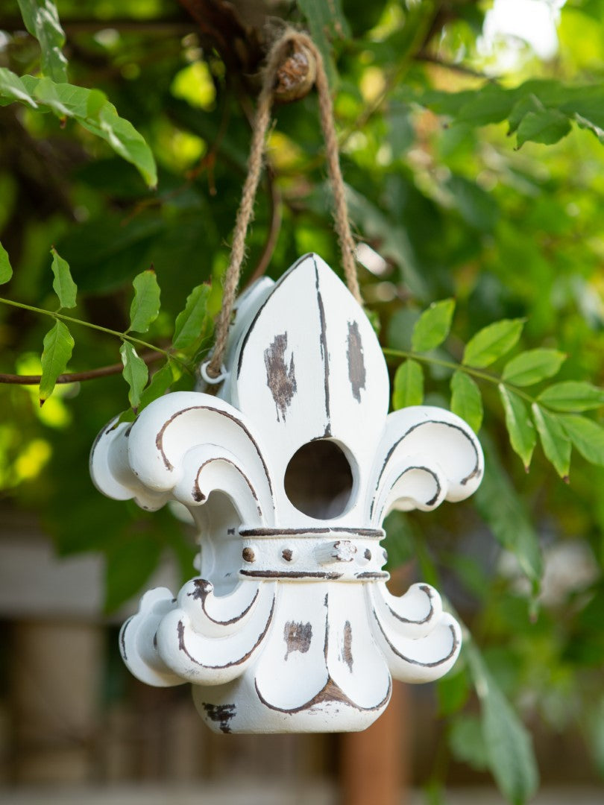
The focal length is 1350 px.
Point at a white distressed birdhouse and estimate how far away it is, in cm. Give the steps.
Pixel: (291, 519)
Opposite edges: (281, 731), (307, 254)
Size in the image = √((307 - 281)² + (731 - 254)²) = 478 px
Actual size ≈ 22.4 cm
Distance = focal length × actual size / size in the image = 1350 × 22.4 / 478 = 63.3 cm
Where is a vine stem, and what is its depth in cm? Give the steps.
Pixel: (457, 368)
Opposite edges: (385, 347), (533, 396)
Size in the image = √((533 - 385)² + (396 - 347)²) = 156 px
Actual size ≈ 8.3 cm
Distance = focal length × actual size / size in the image = 1350 × 8.3 / 156 = 71.8 cm
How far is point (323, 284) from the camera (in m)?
0.65
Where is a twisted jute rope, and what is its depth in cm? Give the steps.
Pixel: (254, 179)
Opposite edges: (215, 376), (312, 41)
Size in the image = √((312 - 215)² + (376 - 41)²) = 349 px
Actual size ≈ 17.8 cm
Distance = focal length × actual size / size in the image = 1350 × 17.8 / 349 = 68.9 cm
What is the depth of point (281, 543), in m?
0.63
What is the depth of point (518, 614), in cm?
128.9
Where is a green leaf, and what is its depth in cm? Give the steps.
Pixel: (507, 515)
Opposite edges: (482, 434), (536, 584)
Size in the image = √((536 - 482)² + (584 - 434)²) = 159 px
Actual size ≈ 10.4 cm
Distance = focal length × actual size / size in the image = 1350 × 10.4 / 159 = 88.3 cm
